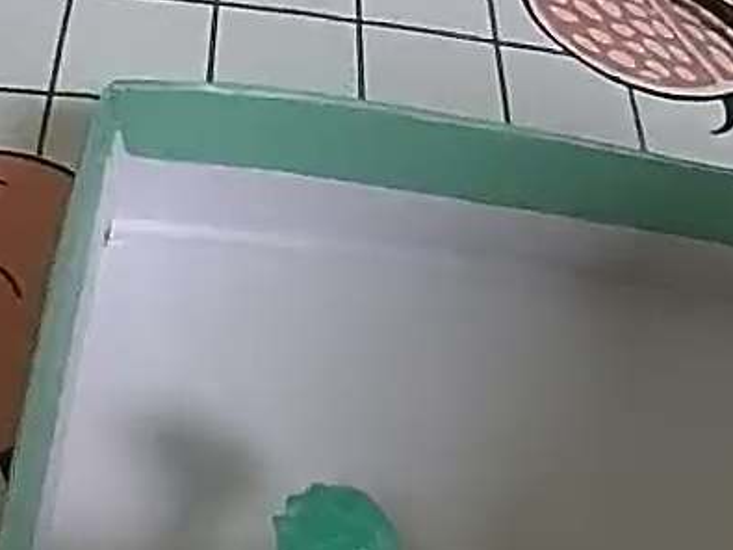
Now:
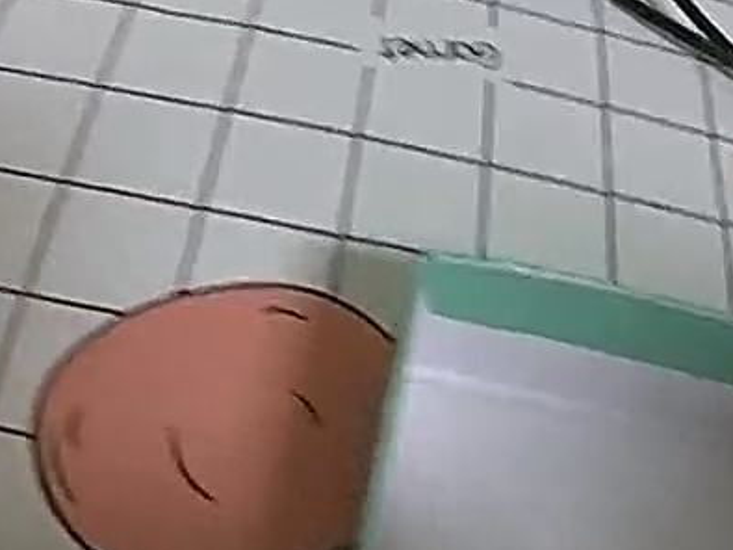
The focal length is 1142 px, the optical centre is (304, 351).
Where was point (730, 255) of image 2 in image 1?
[503, 73]
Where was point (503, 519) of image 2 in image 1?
[232, 379]
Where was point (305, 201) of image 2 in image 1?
[12, 62]
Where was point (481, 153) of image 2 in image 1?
out of view
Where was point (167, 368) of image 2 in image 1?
out of view
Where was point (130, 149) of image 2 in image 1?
out of view
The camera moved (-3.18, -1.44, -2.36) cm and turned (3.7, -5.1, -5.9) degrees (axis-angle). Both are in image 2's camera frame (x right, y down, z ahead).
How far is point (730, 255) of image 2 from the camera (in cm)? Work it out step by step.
Same point in image 1: (503, 73)
Lens distortion: too large to triangulate
Depth by eye ≈ 24.8 cm
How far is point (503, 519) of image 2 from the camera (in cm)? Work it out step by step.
Same point in image 1: (232, 379)
Lens distortion: small
Without the rotation = (232, 379) rotated by (-3.7, 5.1, 5.9) degrees = (327, 450)
Disparity in x = 327 - 503 = -176 px
Pixels from centre = 327 - 304 = 23 px
Depth = (focal length · move right - pixels from centre · move ahead) / disparity = (1142 · (-3.18) - 23 · (-2.36)) / (-176) = (-3631.56 - (-54.28)) / (-176) = -3577.28 / (-176) = 20.3 cm
